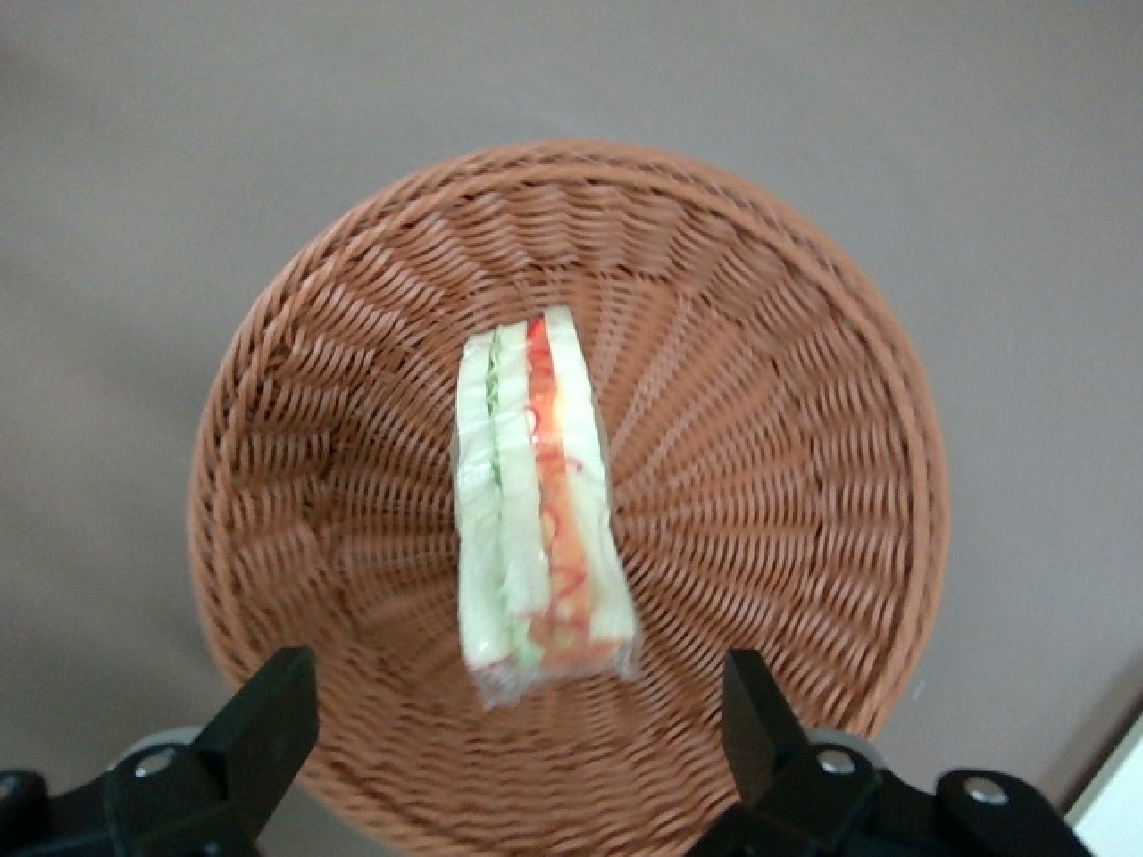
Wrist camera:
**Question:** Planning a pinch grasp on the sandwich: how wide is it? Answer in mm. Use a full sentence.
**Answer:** Measured across, the sandwich comes to 50 mm.

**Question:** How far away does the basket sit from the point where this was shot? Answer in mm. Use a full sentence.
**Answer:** The basket lies at roughly 285 mm from the camera.

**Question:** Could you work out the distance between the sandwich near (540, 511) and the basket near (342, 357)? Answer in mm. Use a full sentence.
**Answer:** A straight line from the sandwich to the basket would be 124 mm long.

